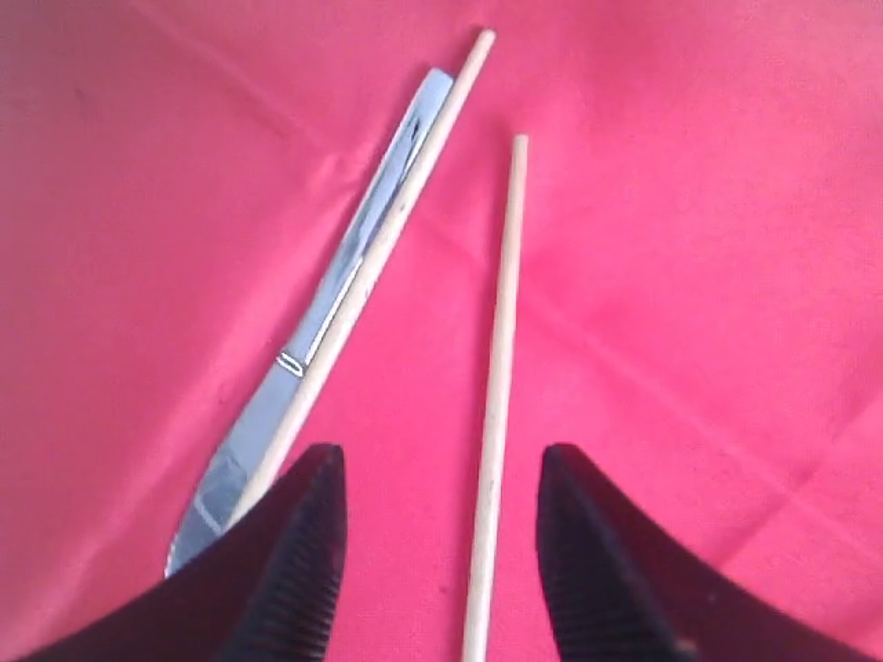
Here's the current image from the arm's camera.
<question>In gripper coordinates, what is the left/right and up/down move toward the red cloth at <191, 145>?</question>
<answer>left: 8.9 centimetres, then up: 4.1 centimetres</answer>
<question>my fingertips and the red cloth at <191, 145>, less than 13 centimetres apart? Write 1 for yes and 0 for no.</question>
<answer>0</answer>
